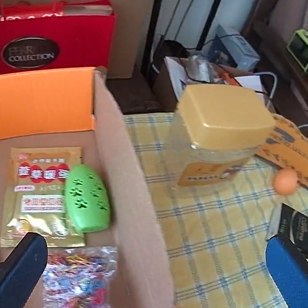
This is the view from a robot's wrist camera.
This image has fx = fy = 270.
To fit around the green oval case at x=88, y=203, the fingers should spread forty-seven millimetres.
Seen from the camera, the open orange cardboard box at x=115, y=158 lies at a depth of two hundred sixty-one millimetres.
The open orange cardboard box at x=115, y=158 lies at a distance from the green oval case at x=88, y=203 of about fifty-two millimetres.
